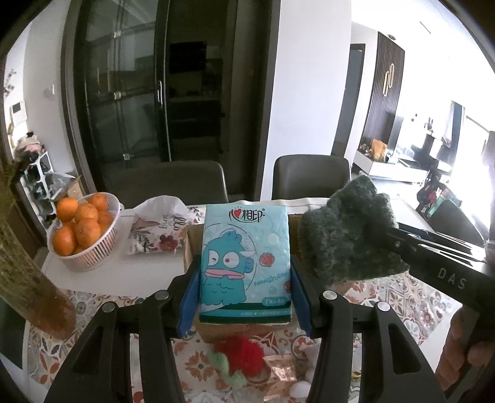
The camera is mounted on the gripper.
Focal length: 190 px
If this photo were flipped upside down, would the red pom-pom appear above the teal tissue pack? yes
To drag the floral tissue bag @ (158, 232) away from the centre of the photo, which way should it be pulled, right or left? left
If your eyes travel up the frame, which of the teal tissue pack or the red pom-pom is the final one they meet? the teal tissue pack
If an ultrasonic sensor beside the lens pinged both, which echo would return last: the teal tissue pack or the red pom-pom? the red pom-pom
